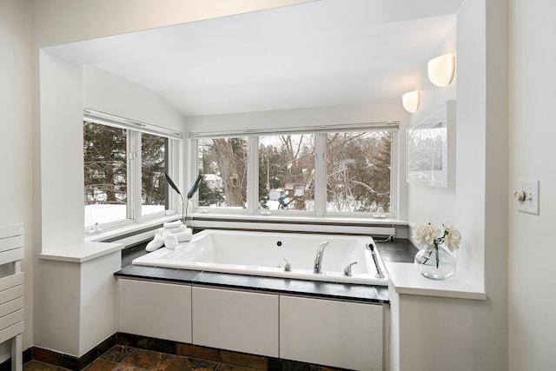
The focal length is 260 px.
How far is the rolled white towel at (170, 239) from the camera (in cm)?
234.8
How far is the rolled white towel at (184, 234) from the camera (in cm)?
254.1
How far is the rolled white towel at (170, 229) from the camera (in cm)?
258.1
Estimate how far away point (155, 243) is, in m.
2.34
